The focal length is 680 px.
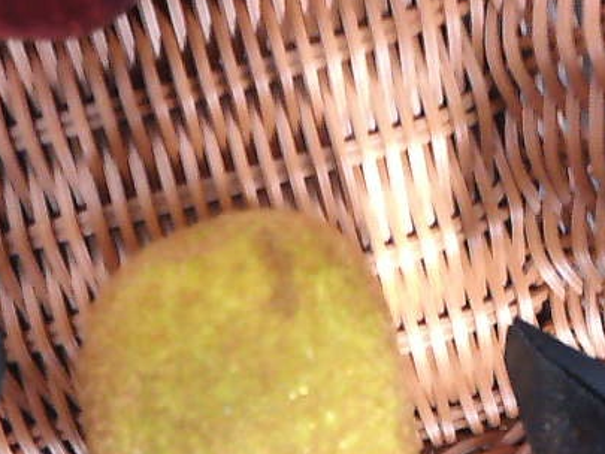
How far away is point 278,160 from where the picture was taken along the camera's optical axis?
0.485 feet

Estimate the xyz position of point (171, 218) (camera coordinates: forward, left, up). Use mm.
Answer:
(148, 29, 2)

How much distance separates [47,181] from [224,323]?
60 mm

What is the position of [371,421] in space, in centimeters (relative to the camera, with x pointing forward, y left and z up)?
(11.0, -1.1, -3.0)

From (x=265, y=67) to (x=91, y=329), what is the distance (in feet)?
0.209

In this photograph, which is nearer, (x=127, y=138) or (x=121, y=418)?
(x=121, y=418)

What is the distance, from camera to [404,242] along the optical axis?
6.10 inches

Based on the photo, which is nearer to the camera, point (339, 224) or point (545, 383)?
point (545, 383)

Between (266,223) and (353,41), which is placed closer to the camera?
(266,223)

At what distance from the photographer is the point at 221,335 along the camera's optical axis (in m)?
0.108

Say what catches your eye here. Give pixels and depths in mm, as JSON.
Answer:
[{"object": "fruit", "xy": [247, 381], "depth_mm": 106}]

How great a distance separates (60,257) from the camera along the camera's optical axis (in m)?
0.146

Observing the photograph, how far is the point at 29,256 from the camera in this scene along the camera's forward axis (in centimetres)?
14.5

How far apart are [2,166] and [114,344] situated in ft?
0.172

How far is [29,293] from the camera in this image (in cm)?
14.7

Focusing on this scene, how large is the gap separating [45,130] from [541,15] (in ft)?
0.333

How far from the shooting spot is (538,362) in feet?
0.369

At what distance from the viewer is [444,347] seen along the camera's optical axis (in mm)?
162
